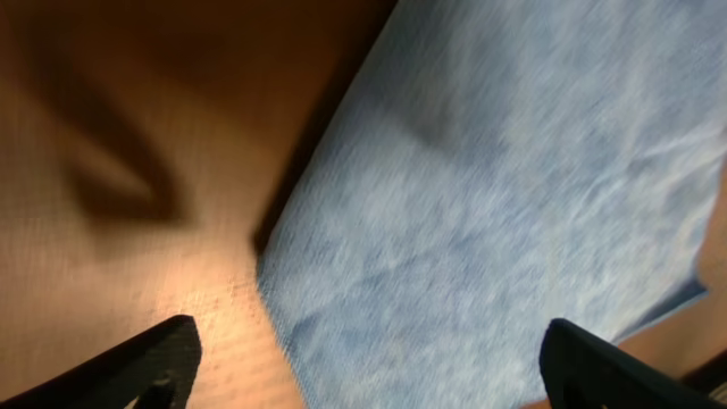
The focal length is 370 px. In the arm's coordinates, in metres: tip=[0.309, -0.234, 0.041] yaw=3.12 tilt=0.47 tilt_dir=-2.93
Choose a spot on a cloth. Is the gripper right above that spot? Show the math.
Cloth: pixel (498, 209)
Where the gripper would land: (304, 255)
Offset right in the image ≈ 0.093 m
Offset up in the image ≈ 0.004 m
Image right, in the arm's axes = (cos(yaw), sin(yaw)) = (cos(3.12), sin(3.12)) = (-1.000, 0.022)
Image up, in the arm's axes = (-sin(yaw), cos(yaw)) = (-0.022, -1.000)
Move = offset right · image right + offset up · image up = 0.093 · (-1.000, 0.022) + 0.004 · (-0.022, -1.000) = (-0.093, -0.002) m
Target = tip + move = (0.309, -0.234) + (-0.093, -0.002) = (0.216, -0.236) m
Length of the move = √((-0.093)² + (-0.002)²) = 0.093 m
Lined up (within 0.02 m)? 0.093 ≥ 0.02, so no
